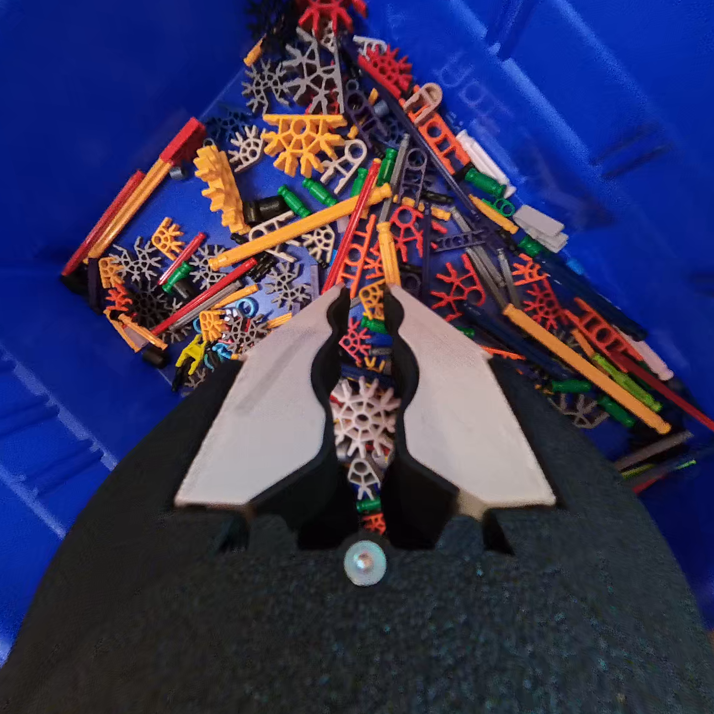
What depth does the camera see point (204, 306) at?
17.4 cm

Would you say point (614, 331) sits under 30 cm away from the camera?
Yes

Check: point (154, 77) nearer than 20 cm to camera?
Yes

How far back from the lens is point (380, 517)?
18.9 cm

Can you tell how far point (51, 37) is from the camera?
10.3 cm

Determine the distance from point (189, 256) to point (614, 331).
19.3 cm

